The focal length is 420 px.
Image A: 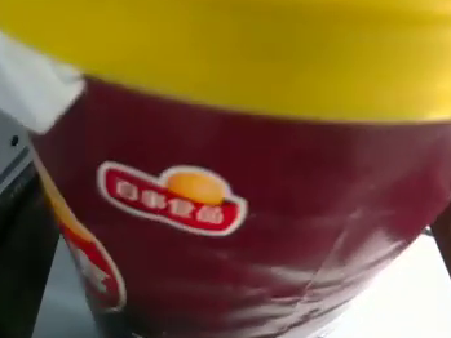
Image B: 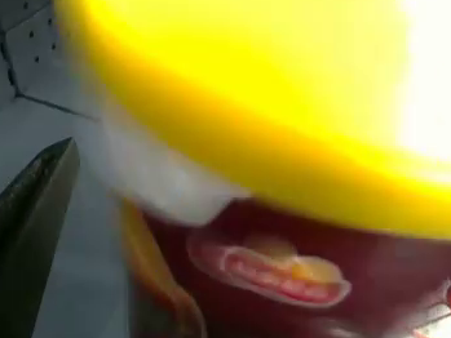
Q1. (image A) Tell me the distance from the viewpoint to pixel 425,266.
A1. The camera is 22 cm from pixel 425,266.

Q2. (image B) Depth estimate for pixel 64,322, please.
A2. I'd estimate 20 cm.

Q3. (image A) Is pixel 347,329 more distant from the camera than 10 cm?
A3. yes

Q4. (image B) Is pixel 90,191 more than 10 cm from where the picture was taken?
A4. yes

